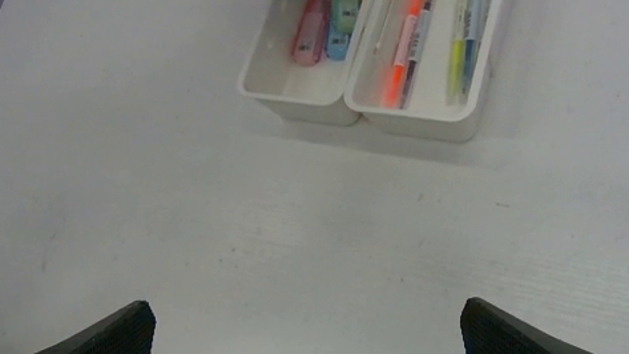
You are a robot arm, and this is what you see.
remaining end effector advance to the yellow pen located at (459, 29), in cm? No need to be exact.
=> Roughly 33 centimetres.
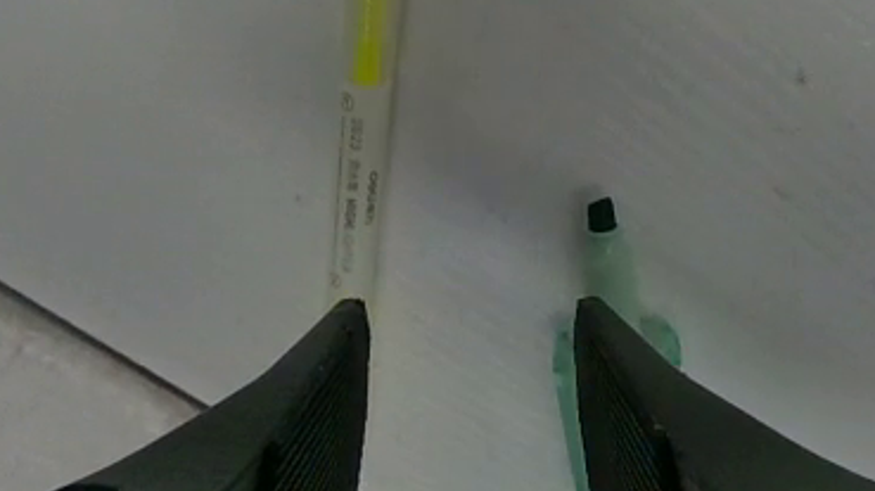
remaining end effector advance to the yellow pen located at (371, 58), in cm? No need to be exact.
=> Roughly 5 centimetres.
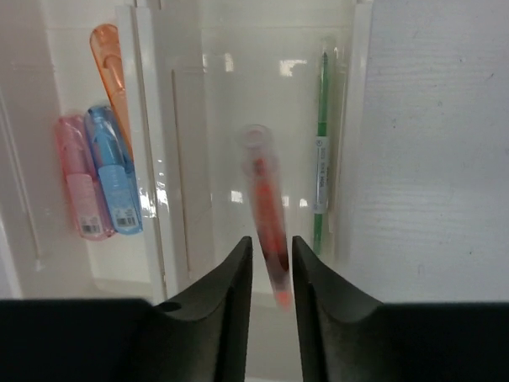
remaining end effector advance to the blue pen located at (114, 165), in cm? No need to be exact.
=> Roughly 7 centimetres.
